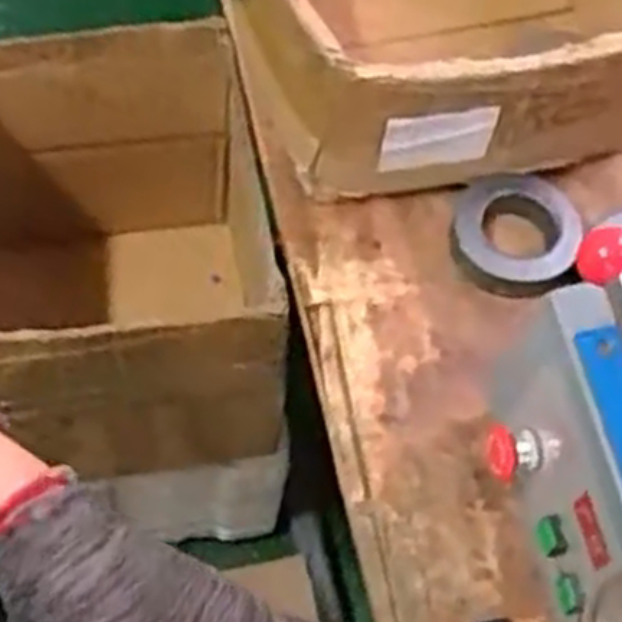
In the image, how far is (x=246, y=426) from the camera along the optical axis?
1.051m

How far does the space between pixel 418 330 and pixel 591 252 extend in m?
0.325

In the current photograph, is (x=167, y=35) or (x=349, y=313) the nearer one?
(x=349, y=313)

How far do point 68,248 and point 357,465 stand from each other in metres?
0.527

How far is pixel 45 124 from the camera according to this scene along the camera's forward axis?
1093 mm

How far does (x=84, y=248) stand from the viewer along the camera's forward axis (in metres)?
1.252

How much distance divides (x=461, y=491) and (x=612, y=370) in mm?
189

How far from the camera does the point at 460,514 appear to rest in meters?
0.856

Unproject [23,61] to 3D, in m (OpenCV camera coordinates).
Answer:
(-0.262, -0.227, 1.033)

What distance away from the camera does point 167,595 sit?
36.5cm

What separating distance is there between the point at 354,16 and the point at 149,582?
2.605 ft

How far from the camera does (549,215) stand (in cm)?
98.1

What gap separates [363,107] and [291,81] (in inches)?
3.23

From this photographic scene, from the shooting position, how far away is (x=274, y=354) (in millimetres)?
975

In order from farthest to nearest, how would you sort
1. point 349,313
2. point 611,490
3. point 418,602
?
point 349,313 → point 418,602 → point 611,490

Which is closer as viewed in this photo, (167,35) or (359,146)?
(359,146)

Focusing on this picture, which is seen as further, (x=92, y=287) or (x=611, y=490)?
(x=92, y=287)

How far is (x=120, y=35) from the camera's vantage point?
1.043m

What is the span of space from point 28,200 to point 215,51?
0.965 ft

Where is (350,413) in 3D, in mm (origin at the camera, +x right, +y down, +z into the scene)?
(31, 82, 893)

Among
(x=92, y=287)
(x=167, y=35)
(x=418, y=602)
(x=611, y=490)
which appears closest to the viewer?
(x=611, y=490)

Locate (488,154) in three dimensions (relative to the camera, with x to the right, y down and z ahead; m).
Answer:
(0.144, -0.126, 0.943)

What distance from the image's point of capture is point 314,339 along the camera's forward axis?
3.034 feet
